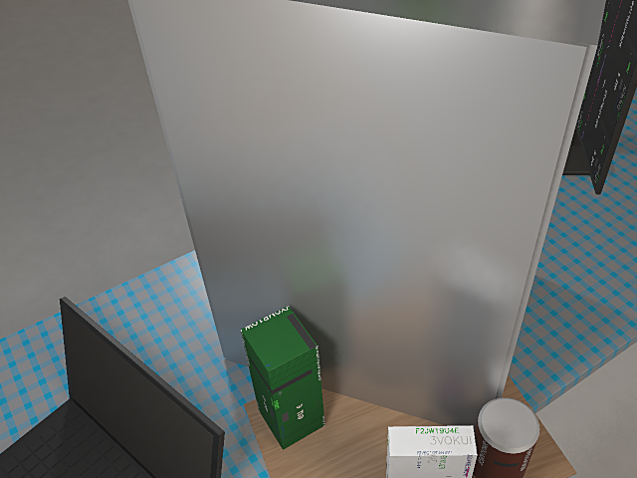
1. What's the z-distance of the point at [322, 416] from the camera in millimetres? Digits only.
917
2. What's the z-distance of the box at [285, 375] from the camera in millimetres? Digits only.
803
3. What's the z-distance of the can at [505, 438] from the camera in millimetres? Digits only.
789
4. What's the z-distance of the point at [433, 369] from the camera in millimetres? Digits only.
843
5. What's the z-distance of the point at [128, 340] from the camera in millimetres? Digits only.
1062
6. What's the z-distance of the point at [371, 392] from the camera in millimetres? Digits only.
936
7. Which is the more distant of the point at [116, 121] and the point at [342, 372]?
point at [116, 121]
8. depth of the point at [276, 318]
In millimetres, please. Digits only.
831
